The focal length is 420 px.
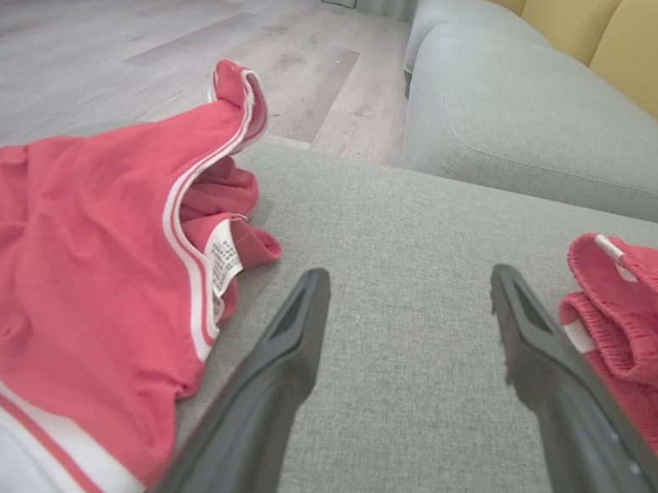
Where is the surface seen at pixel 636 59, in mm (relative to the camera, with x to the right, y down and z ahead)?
(903, -562, 1078)

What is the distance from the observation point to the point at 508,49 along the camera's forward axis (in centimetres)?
108.5

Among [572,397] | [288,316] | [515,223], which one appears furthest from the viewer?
[515,223]

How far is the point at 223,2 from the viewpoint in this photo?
103.68 inches

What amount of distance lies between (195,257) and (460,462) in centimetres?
15.2

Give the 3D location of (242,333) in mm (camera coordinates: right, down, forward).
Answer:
(-42, 44, 219)

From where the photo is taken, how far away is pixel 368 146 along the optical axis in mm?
1327

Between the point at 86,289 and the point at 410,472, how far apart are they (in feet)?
0.54

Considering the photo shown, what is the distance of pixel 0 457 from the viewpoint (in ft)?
0.52

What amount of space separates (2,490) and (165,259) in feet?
0.34

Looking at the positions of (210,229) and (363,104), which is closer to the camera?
(210,229)

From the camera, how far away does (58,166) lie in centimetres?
24.3

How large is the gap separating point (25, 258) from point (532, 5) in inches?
106.22

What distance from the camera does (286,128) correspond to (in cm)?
133.3

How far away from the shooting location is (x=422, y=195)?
0.36m

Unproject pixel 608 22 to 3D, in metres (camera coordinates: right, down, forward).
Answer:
(0.990, -0.811, 1.318)

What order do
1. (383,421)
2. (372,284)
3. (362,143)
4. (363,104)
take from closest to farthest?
(383,421)
(372,284)
(362,143)
(363,104)

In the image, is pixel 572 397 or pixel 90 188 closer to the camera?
pixel 572 397

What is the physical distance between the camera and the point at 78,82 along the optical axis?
1.38 metres

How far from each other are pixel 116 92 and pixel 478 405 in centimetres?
146.4

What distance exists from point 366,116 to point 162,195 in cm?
140.2

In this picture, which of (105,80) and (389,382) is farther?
(105,80)

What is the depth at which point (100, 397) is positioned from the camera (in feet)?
0.57
